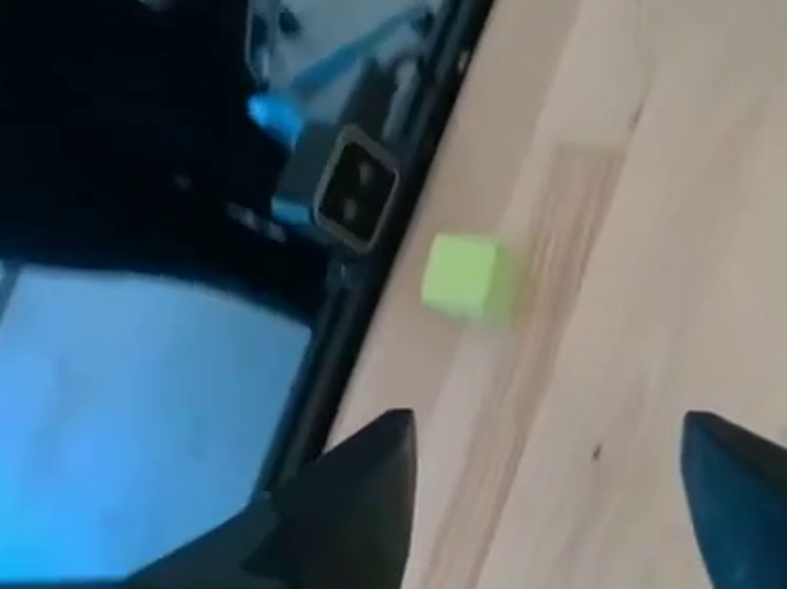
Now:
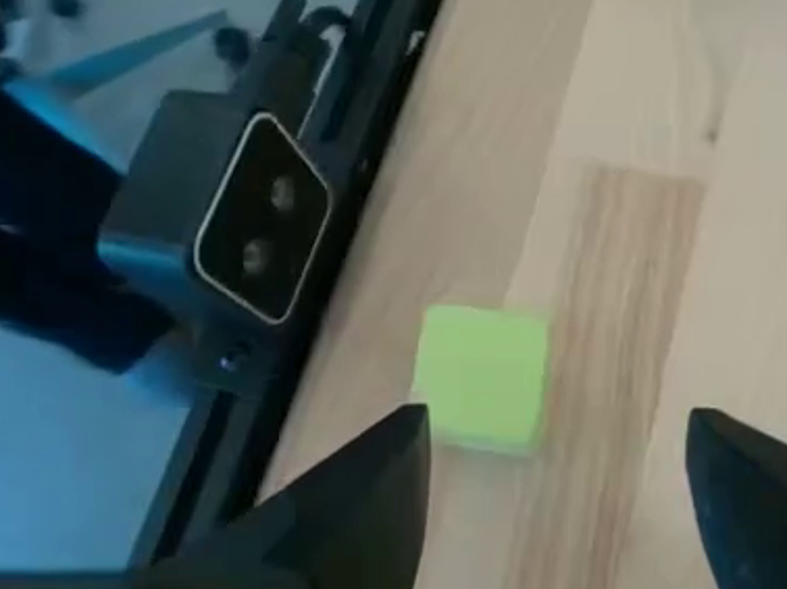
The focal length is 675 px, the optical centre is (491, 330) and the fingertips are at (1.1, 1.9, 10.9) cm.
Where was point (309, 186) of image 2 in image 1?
[380, 167]
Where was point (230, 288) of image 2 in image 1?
[340, 225]
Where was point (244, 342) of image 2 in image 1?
[351, 258]
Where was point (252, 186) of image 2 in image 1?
[349, 167]
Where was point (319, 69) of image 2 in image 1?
[393, 94]
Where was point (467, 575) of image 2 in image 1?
[461, 394]
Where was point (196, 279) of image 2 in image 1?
[319, 222]
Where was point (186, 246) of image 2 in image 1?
[313, 204]
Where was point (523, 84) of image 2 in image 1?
[523, 92]
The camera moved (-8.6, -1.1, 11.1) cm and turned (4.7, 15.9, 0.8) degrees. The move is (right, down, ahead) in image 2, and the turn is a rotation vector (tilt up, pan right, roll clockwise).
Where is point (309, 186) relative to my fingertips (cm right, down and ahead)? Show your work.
Match in image 1: (380, 167)
Lens distortion: small
With the camera's turn undone = (380, 167) rotated by (-4.7, -15.9, -0.8) degrees = (174, 216)
Shift in x = 174 - 309 = -135 px
Pixels from centre = 174 - 491 = -317 px
Depth = (focal length · move right - pixels from centre · move ahead) / shift = (675 · (-8.6) - (-317) · 11.1) / (-135) = (-5805 - (-3518.7)) / (-135) = -2286.3 / (-135) = 16.9 cm
Right of the camera = (x - centre x) · depth / focal length = (309 - 491) · 16.9 / 675 = -4.6 cm
Down from the camera = (y - centre y) · depth / focal length = (186 - 330) · 16.9 / 675 = -3.6 cm
Offset = (right, down, depth) - fingertips = (-4.6, -3.6, 16.9) - (1.1, 1.9, 10.9) = (-5.7, -5.5, 6.0) cm
Is that point where the fingertips would close? no
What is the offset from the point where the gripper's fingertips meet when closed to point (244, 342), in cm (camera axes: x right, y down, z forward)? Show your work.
Match in image 1: (351, 258)
Lens distortion: small
With the camera's turn undone = (351, 258) rotated by (-4.7, -15.9, -0.8) degrees = (139, 313)
Shift in x = 139 - 244 = -105 px
Pixels from centre = 139 - 491 = -352 px
Depth = (focal length · move right - pixels from centre · move ahead) / shift = (675 · (-8.6) - (-352) · 11.1) / (-105) = (-5805 - (-3907.2)) / (-105) = -1897.8 / (-105) = 18.1 cm
Right of the camera = (x - centre x) · depth / focal length = (244 - 491) · 18.1 / 675 = -6.6 cm
Down from the camera = (y - centre y) · depth / focal length = (342 - 330) · 18.1 / 675 = 0.3 cm
Offset = (right, down, depth) - fingertips = (-6.6, 0.3, 18.1) - (1.1, 1.9, 10.9) = (-7.7, -1.6, 7.2) cm
Is that point where the fingertips would close? no
